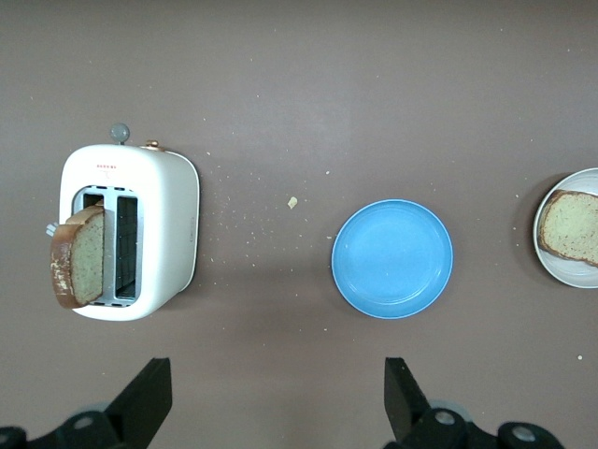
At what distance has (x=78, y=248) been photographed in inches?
15.30

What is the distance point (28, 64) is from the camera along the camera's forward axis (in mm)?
570

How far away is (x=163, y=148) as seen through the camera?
1.926 feet

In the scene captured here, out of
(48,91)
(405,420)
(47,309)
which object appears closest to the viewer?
(405,420)

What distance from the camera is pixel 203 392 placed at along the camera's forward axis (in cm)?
63.9

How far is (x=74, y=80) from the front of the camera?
573mm

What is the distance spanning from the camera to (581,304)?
2.043 feet

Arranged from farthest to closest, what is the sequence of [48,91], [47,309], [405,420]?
[47,309]
[48,91]
[405,420]

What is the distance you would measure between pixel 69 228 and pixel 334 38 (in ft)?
1.516

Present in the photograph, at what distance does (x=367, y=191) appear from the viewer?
1.961 feet

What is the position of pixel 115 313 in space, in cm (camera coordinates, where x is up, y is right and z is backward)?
(-10.7, -23.5, -45.3)

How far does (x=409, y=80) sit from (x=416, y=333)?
1.385 feet

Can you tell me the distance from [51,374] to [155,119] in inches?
19.02

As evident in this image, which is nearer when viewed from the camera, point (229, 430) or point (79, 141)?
point (79, 141)

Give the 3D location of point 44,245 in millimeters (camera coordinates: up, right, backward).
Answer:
(-29, -435, -605)

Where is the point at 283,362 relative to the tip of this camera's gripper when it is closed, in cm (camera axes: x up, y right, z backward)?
(-17.2, -2.2, -46.9)

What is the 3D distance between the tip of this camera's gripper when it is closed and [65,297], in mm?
326

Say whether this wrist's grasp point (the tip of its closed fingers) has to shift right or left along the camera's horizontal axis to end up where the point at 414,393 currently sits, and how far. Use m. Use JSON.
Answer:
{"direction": "right", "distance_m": 0.047}

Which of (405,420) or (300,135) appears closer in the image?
(405,420)

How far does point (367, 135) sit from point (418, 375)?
426 millimetres

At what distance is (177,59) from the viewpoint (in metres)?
0.570

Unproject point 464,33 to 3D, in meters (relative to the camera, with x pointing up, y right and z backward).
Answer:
(0.309, 0.257, -0.567)

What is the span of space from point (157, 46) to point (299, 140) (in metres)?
0.268

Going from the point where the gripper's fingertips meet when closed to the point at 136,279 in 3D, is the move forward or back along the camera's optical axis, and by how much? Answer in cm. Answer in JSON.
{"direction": "forward", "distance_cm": 28.5}

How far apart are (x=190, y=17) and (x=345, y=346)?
23.44 inches

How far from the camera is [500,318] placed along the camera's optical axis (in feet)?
2.051
